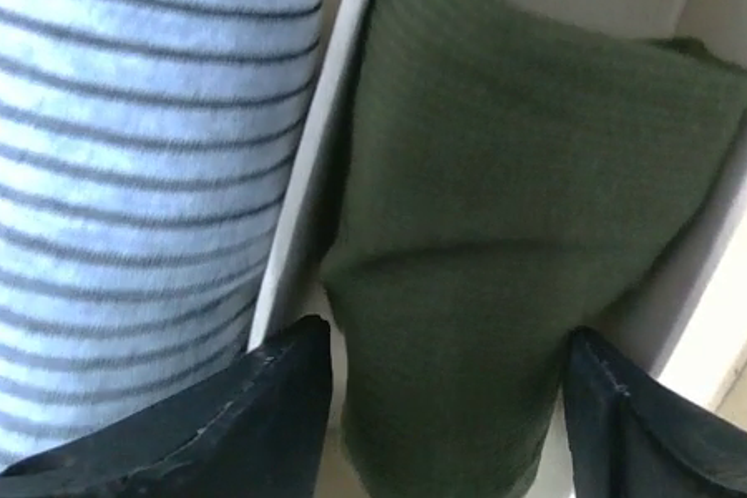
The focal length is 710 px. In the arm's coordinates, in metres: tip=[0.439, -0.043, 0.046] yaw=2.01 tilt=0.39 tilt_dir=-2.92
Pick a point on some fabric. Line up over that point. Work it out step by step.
Fabric: at (130, 12)
Going straight down, the gripper lands at: (444, 334)
Offset right in the image ≈ -0.037 m
Offset up in the image ≈ 0.072 m
Image right, in the arm's axes = (cos(yaw), sin(yaw)) = (cos(2.01), sin(2.01)) = (-0.425, 0.905)
Image up, in the arm's axes = (-sin(yaw), cos(yaw)) = (-0.905, -0.425)
Move = offset right × image right + offset up × image up = -0.037 × (-0.425, 0.905) + 0.072 × (-0.905, -0.425) = (-0.049, -0.064) m
Target = tip + move = (0.439, -0.043) + (-0.049, -0.064) = (0.390, -0.107) m
Distance to move = √((-0.049)² + (-0.064)²) = 0.081 m
Lined up before the move (within 0.02 m)? 0.081 ≥ 0.02, so no
